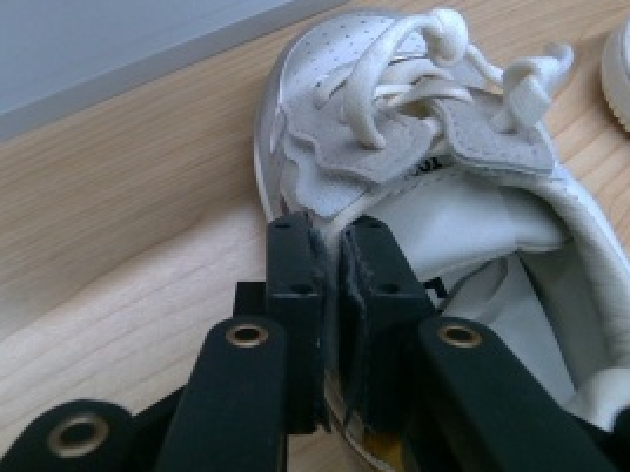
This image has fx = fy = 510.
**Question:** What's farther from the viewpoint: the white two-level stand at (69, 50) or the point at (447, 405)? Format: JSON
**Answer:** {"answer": "white two-level stand at (69, 50)"}

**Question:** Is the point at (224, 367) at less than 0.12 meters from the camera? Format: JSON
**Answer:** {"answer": true}

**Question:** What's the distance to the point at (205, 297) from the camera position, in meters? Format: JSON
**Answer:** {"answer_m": 0.167}

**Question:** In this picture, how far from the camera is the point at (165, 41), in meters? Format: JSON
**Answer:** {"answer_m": 0.195}

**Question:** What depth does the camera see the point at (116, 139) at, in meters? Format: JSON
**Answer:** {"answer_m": 0.186}

